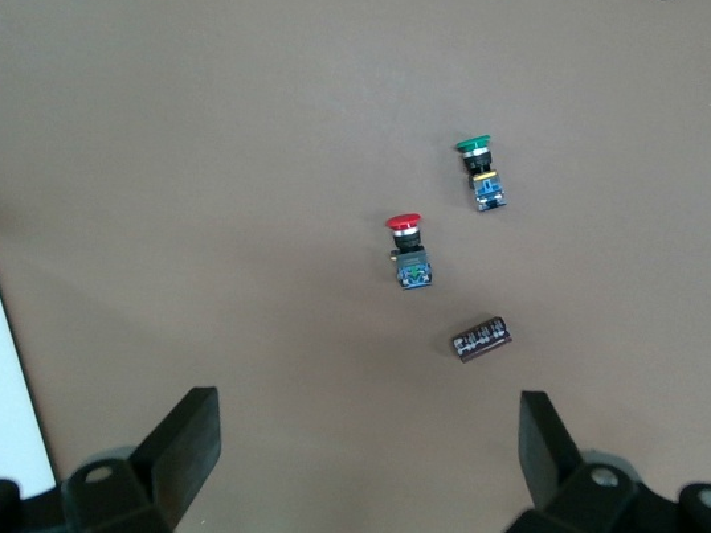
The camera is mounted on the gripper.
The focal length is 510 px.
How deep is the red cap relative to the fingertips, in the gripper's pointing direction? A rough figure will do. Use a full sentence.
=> Counting only the direction the gripper points, the red cap is ahead of the jaw tips by 39 centimetres.
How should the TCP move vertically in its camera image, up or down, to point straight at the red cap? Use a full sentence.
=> To line up on the red cap, the camera view shows the gripper should go up.
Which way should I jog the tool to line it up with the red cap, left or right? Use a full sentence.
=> Compared with the jaws, the red cap is off to the right.
